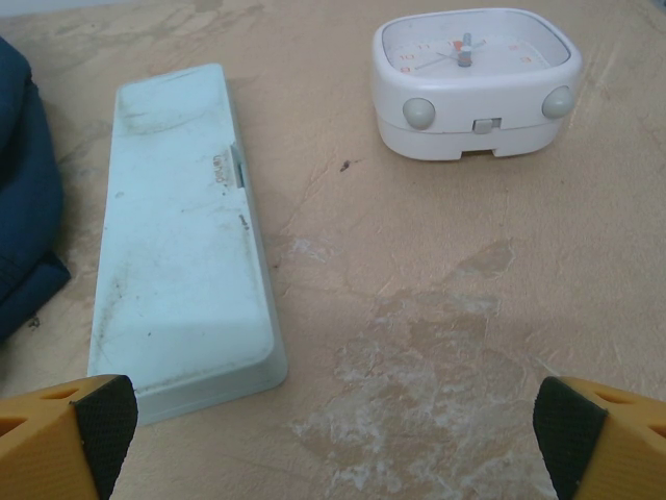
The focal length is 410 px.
The picture puts the surface at <194, 478> at a depth of 0.136 meters.
Of the white clock seen at <474, 83> and the surface at <238, 94>, the one sitting further away is the surface at <238, 94>.
The surface at <180, 54> and the white clock seen at <474, 83> sit about 0.233 meters from each other.
In camera coordinates, the pale pencil case seen at <181, 241> has a depth of 0.165 meters.
The surface at <632, 39> appears at a camera distance of 0.258 meters.
The offset in depth of the surface at <180, 54> relative to the surface at <24, 176> is 0.105 meters.
